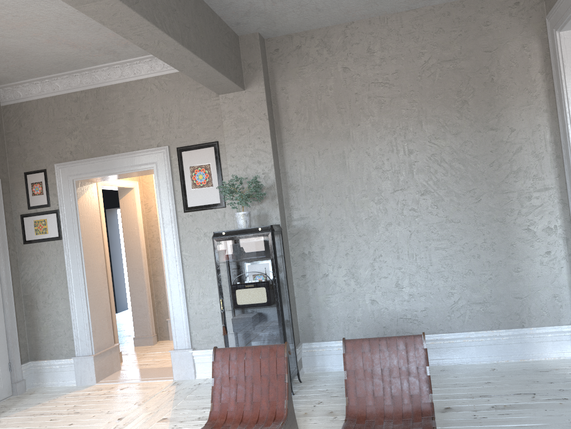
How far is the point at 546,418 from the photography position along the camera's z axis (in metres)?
3.23

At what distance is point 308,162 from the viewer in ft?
15.8

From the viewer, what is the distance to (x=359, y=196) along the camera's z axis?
472 cm

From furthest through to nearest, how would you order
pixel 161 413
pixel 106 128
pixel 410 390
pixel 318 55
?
pixel 106 128 → pixel 318 55 → pixel 161 413 → pixel 410 390

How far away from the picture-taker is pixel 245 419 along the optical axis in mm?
2983

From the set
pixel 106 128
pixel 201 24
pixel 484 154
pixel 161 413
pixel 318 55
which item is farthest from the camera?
pixel 106 128

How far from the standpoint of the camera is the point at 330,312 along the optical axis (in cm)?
478

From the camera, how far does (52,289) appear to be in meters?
5.41

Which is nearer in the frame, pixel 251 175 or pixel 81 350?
pixel 251 175

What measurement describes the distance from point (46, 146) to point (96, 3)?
323 centimetres

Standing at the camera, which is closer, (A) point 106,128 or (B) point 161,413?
(B) point 161,413

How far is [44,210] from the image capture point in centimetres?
543

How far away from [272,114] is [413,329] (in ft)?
8.07

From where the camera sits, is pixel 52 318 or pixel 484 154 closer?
pixel 484 154

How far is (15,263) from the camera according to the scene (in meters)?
5.45

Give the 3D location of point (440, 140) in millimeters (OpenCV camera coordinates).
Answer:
(1237, -682, 4559)

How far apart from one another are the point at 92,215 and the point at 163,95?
1.62 meters

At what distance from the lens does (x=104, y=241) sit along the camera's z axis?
6.08 meters

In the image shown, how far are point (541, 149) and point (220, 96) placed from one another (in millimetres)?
2995

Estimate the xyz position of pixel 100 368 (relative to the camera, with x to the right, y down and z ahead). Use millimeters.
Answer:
(-2244, 1673, 5360)

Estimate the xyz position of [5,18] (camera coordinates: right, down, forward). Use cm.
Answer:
(-234, -152, 384)

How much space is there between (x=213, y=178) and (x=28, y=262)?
93.4 inches

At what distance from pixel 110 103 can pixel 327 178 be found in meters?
2.48
